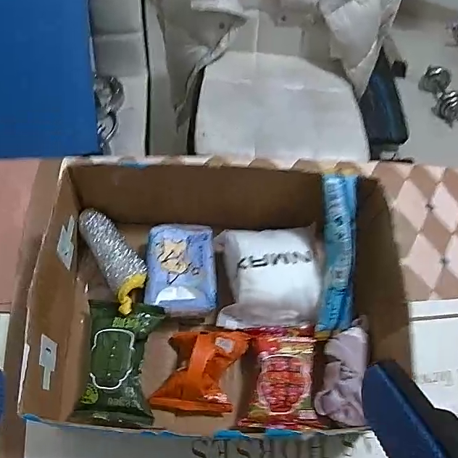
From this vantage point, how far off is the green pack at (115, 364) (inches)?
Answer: 15.5
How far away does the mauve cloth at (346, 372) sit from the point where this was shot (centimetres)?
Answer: 39.6
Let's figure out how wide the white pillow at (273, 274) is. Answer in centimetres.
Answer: 9.4
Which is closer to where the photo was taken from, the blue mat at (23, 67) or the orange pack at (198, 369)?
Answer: orange pack
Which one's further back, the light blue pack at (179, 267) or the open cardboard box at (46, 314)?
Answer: light blue pack
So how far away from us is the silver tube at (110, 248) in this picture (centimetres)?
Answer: 45.0
